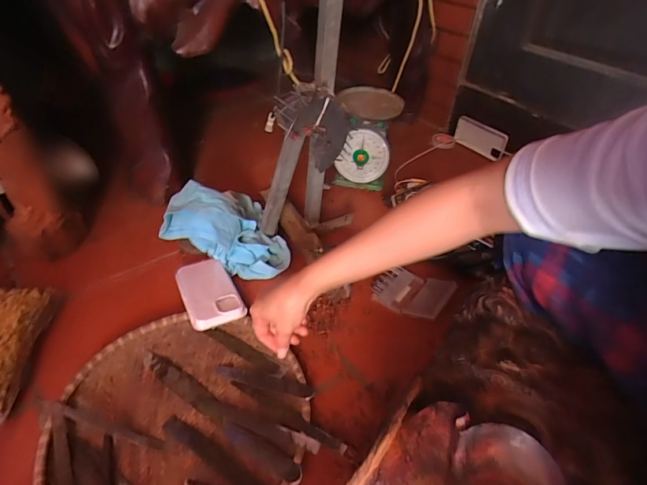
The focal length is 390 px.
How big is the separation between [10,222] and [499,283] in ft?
2.747

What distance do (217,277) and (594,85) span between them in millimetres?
978

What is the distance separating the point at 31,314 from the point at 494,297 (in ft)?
2.257

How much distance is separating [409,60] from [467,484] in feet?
3.221

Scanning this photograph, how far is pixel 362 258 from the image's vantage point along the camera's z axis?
1.418ft

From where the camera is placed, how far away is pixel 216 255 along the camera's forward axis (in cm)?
73.2

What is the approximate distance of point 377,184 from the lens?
95.1 centimetres

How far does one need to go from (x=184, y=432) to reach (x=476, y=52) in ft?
3.416

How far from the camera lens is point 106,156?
873mm

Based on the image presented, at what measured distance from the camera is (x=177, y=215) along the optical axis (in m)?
0.688

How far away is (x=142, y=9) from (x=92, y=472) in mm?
737

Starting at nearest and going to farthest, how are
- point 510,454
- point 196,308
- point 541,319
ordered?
1. point 510,454
2. point 541,319
3. point 196,308

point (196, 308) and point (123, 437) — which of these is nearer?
point (123, 437)

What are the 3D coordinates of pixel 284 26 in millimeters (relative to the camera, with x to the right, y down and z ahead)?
(-79, -440, 787)

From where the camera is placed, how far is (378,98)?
2.942ft

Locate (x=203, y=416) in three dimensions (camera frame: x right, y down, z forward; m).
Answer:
(-0.170, 0.245, 0.544)

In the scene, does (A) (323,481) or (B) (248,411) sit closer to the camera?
(A) (323,481)

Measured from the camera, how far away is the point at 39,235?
0.722 meters

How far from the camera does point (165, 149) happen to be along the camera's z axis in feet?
3.166

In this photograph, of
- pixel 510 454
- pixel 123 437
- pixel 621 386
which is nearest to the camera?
pixel 510 454

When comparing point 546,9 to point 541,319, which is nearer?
point 541,319

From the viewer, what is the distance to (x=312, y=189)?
74.0 cm

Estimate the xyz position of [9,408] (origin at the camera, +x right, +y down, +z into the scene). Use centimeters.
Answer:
(-43.2, 22.9, 53.2)
